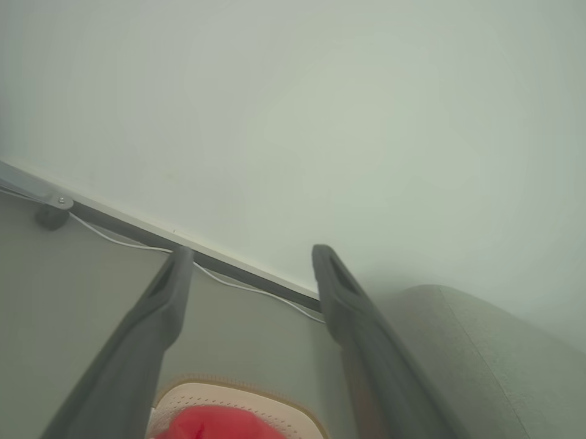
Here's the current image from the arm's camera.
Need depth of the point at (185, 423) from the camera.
40.2 centimetres, roughly.
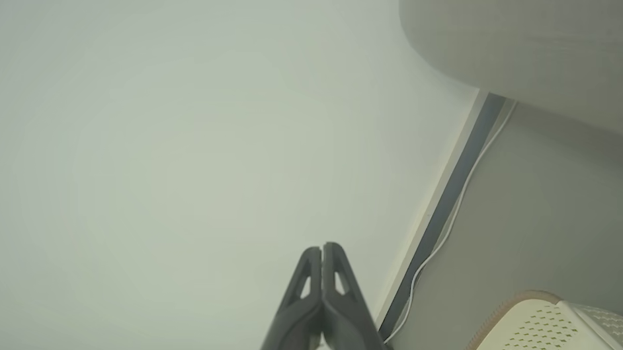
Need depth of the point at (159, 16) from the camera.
55.2 centimetres, roughly.
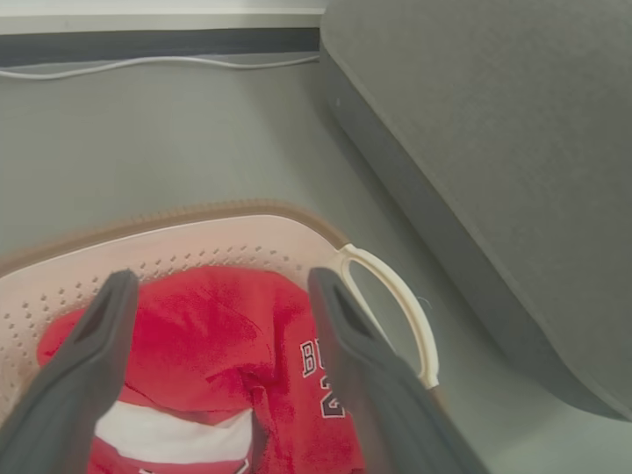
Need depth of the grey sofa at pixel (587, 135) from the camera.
36.9 centimetres, roughly.
